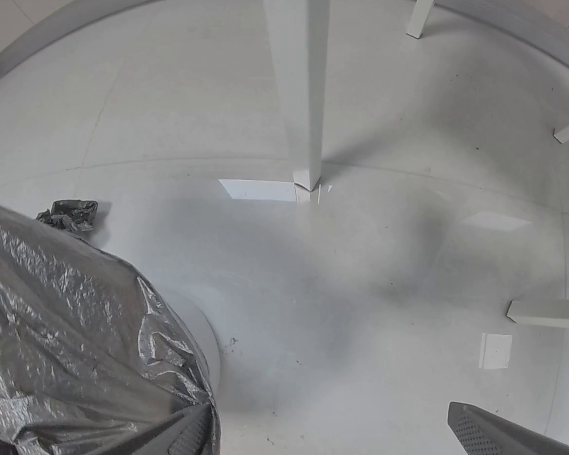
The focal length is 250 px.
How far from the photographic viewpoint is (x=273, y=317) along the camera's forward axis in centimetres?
28.3

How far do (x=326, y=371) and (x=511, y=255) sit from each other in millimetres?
306

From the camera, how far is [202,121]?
1.191ft

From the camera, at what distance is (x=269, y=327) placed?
0.918ft

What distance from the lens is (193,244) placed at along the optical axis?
31.6cm

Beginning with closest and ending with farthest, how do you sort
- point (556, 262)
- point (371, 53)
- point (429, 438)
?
1. point (429, 438)
2. point (556, 262)
3. point (371, 53)

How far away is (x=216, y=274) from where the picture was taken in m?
0.303

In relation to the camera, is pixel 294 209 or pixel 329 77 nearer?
pixel 294 209

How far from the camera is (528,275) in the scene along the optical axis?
257 mm

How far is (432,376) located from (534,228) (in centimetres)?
27.9

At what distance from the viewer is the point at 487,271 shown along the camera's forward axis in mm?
267

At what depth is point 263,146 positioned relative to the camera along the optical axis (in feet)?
1.118

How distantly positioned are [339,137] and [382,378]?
314mm

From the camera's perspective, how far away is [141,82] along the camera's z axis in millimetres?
405

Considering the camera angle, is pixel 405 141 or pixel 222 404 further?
pixel 405 141

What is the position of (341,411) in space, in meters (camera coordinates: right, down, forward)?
(0.063, 0.218, 0.243)

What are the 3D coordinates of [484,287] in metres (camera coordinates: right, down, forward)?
(0.263, 0.069, 0.262)

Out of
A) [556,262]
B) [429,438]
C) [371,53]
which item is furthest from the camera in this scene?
[371,53]

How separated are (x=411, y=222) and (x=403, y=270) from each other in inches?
2.48

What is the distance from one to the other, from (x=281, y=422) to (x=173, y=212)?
0.983 feet

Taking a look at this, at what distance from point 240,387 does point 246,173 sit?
0.872 ft

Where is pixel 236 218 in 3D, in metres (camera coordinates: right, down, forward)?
(-0.060, -0.012, 0.318)

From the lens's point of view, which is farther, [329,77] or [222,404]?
[329,77]
